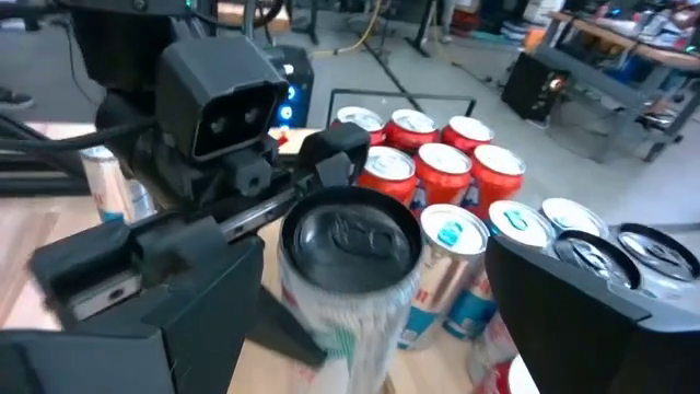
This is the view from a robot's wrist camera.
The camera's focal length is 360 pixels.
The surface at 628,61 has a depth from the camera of 2739 mm.
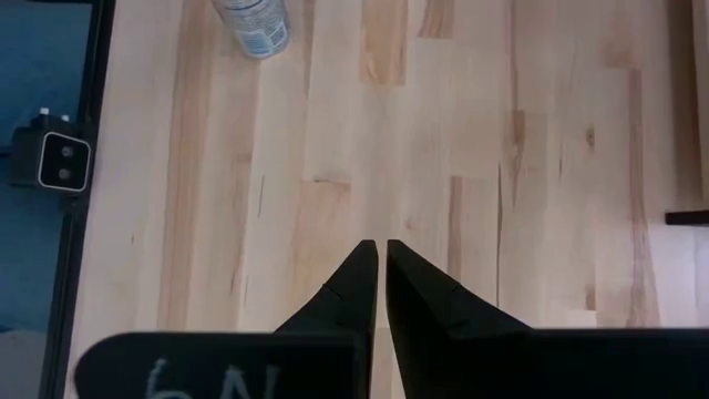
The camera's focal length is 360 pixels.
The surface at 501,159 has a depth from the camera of 323 mm.
